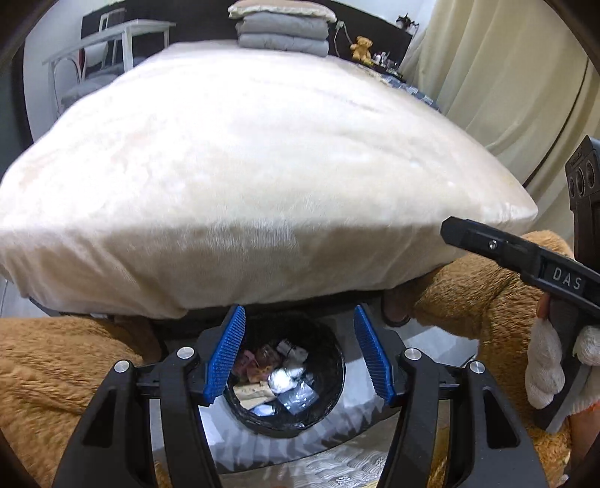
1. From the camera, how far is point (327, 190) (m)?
Somewhere near 0.215 meters.
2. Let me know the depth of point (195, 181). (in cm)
Its depth is about 17.4 centimeters.
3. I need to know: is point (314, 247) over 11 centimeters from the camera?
yes
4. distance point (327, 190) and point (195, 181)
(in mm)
It's about 121 millimeters.
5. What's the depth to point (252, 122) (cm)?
Estimated at 24.9 centimeters.
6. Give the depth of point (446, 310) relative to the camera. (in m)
That's 0.313 meters.
